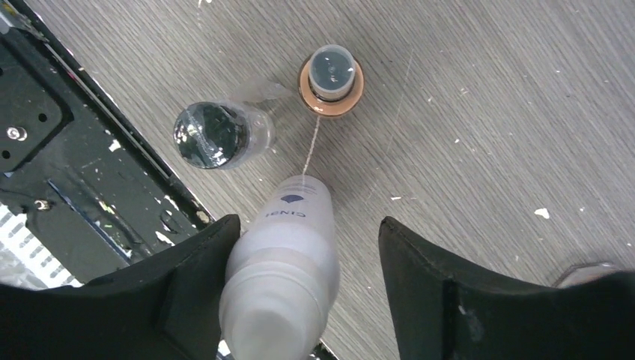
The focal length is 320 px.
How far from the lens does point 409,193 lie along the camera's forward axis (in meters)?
0.233

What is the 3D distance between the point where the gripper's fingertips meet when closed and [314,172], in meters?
0.088

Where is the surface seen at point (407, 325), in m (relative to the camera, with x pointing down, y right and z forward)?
(0.046, 0.030, 0.104)

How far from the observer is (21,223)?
244 millimetres

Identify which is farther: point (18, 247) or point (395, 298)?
point (18, 247)

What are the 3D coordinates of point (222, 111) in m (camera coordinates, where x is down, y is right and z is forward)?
(-0.031, -0.039, 0.138)

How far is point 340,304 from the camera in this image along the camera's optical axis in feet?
0.821

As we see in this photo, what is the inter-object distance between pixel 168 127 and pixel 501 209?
24.7cm

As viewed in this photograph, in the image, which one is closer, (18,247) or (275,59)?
(275,59)

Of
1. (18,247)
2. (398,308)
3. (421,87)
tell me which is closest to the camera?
(398,308)

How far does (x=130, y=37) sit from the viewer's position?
0.727 feet

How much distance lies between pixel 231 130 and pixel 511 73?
0.193 metres

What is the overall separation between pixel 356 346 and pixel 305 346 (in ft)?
0.624

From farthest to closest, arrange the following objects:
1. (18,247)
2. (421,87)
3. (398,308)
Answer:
1. (18,247)
2. (421,87)
3. (398,308)

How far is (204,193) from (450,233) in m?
0.184

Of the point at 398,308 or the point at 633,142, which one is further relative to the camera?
the point at 633,142

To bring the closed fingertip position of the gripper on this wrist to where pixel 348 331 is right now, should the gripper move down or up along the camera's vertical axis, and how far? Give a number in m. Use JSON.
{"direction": "down", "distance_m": 0.098}

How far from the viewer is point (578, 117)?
22.0cm

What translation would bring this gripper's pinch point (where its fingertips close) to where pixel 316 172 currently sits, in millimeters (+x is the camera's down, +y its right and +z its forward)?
(-27, 5, 84)

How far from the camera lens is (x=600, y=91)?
0.216 metres

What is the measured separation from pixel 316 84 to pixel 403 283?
8.2cm

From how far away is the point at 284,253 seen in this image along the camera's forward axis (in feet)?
0.345

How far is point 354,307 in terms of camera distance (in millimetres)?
250

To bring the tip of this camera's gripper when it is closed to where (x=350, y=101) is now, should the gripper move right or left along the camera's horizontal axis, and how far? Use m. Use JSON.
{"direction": "right", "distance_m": 0.022}

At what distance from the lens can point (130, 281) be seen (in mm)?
74

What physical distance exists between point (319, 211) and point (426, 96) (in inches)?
4.97

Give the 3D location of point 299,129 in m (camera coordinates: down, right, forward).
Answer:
(-0.038, -0.010, 0.228)
